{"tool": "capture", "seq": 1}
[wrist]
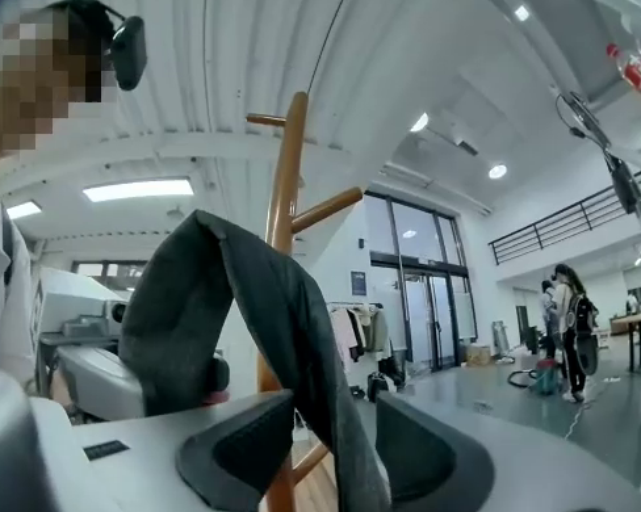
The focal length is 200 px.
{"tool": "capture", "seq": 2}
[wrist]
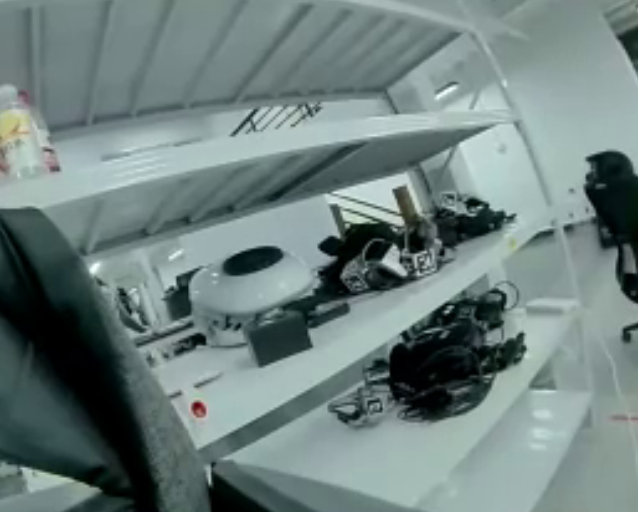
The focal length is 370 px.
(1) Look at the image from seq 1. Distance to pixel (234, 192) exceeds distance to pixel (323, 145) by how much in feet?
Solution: About 1.5 feet
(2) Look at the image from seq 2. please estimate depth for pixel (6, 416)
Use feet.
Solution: About 0.2 feet
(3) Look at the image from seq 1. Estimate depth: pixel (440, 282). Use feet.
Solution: About 14.9 feet
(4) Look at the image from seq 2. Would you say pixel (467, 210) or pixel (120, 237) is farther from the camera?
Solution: Pixel (467, 210)
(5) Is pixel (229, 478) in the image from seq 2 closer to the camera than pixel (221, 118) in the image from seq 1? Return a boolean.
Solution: True
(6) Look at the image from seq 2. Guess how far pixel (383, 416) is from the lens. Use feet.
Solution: About 3.7 feet
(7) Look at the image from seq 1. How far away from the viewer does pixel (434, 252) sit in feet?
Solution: About 15.5 feet
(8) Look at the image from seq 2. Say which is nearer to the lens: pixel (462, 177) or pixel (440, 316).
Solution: Pixel (440, 316)
